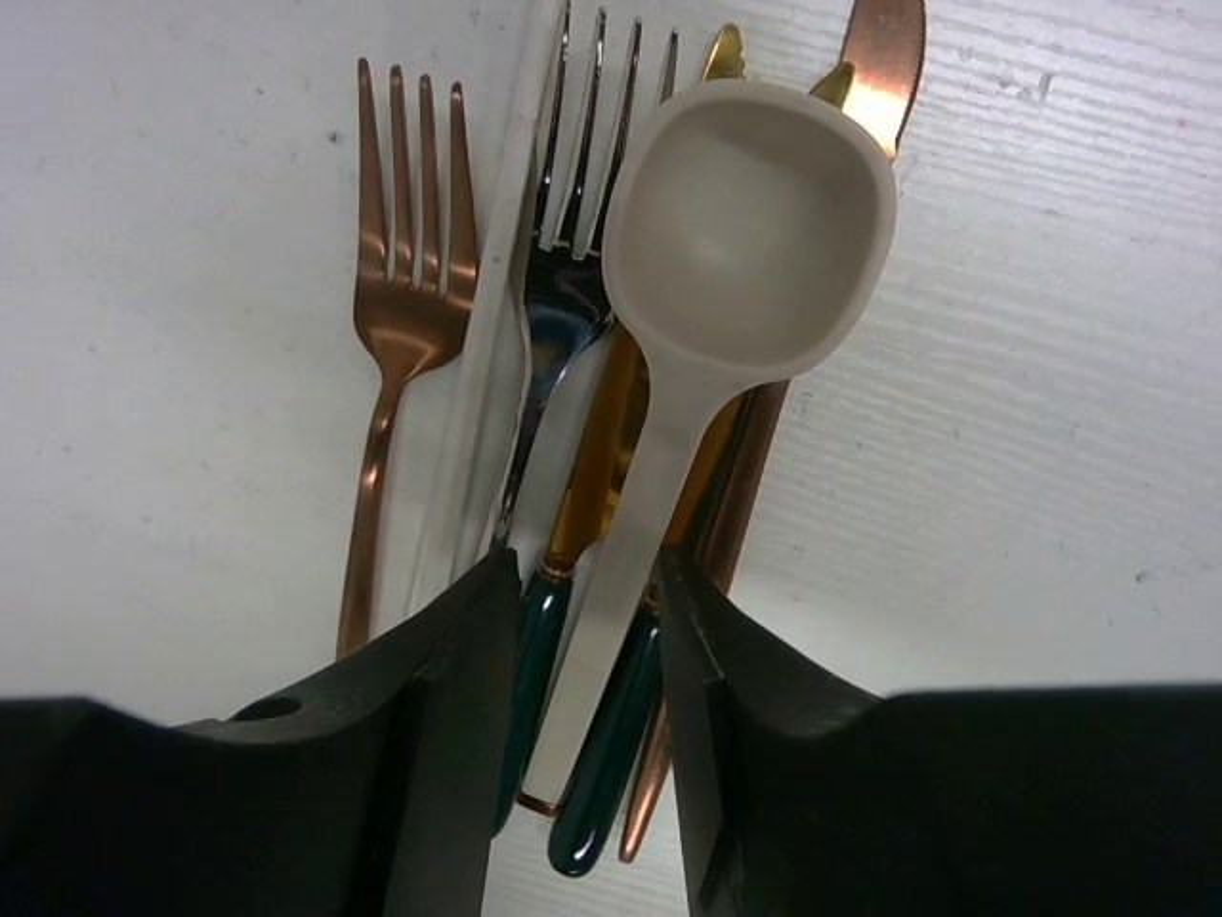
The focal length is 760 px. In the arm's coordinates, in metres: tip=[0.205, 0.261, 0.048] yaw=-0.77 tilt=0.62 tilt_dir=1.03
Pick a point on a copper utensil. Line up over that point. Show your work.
Copper utensil: pixel (871, 85)
Where the gripper would land: (601, 535)
Gap right in the picture ≈ 0.051 m
Gap up in the picture ≈ 0.088 m
Picture right, in the arm's axes = (cos(yaw), sin(yaw)) = (cos(-0.77), sin(-0.77)) = (0.718, -0.696)
Picture up, in the arm's axes = (-sin(yaw), cos(yaw)) = (0.696, 0.718)
Move = gap right · picture right + gap up · picture up = 0.051 · (0.718, -0.696) + 0.088 · (0.696, 0.718) = (0.098, 0.028) m
Goal = tip + move = (0.205, 0.261) + (0.098, 0.028) = (0.303, 0.289) m
Distance to move = √(0.098² + 0.028²) = 0.102 m
Lined up before moving (within 0.02 m)? 0.102 ≥ 0.02, so no
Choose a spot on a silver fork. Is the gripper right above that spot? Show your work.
Silver fork: pixel (566, 306)
Where the gripper would land: (601, 535)
Gap right in the picture ≈ -0.008 m
Gap up in the picture ≈ 0.048 m
Picture right, in the arm's axes = (cos(yaw), sin(yaw)) = (cos(-0.77), sin(-0.77)) = (0.718, -0.696)
Picture up, in the arm's axes = (-sin(yaw), cos(yaw)) = (0.696, 0.718)
Move = gap right · picture right + gap up · picture up = -0.008 · (0.718, -0.696) + 0.048 · (0.696, 0.718) = (0.028, 0.040) m
Goal = tip + move = (0.205, 0.261) + (0.028, 0.040) = (0.233, 0.301) m
Distance to move = √(0.028² + 0.040²) = 0.049 m
Lined up (within 0.02 m)? 0.049 ≥ 0.02, so no
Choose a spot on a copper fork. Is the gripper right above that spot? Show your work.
Copper fork: pixel (409, 316)
Where the gripper would land: (601, 535)
Gap right in the picture ≈ -0.042 m
Gap up in the picture ≈ 0.046 m
Picture right, in the arm's axes = (cos(yaw), sin(yaw)) = (cos(-0.77), sin(-0.77)) = (0.718, -0.696)
Picture up, in the arm's axes = (-sin(yaw), cos(yaw)) = (0.696, 0.718)
Move = gap right · picture right + gap up · picture up = -0.042 · (0.718, -0.696) + 0.046 · (0.696, 0.718) = (0.002, 0.062) m
Goal = tip + move = (0.205, 0.261) + (0.002, 0.062) = (0.207, 0.323) m
Distance to move = √(0.002² + 0.062²) = 0.062 m
Lined up (within 0.02 m)? 0.062 ≥ 0.02, so no
